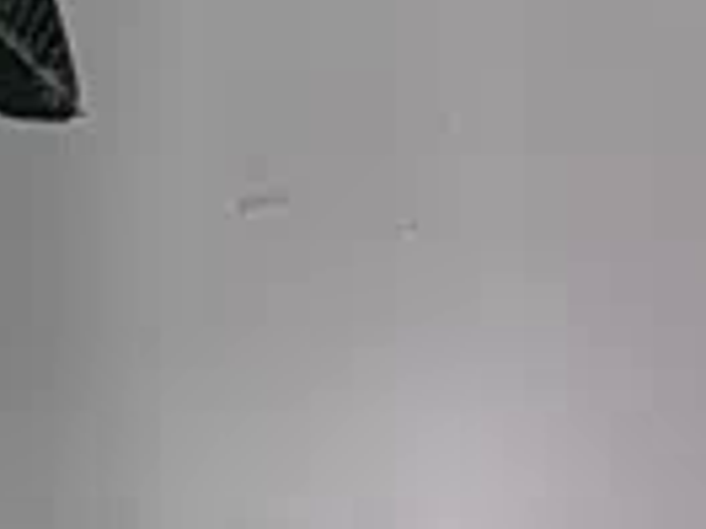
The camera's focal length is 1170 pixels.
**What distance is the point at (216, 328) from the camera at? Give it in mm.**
323

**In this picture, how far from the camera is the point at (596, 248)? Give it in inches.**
15.8

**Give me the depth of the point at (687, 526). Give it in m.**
0.415

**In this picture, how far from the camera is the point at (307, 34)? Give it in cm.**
34.5

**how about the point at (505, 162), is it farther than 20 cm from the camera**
yes

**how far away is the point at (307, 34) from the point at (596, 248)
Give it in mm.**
127

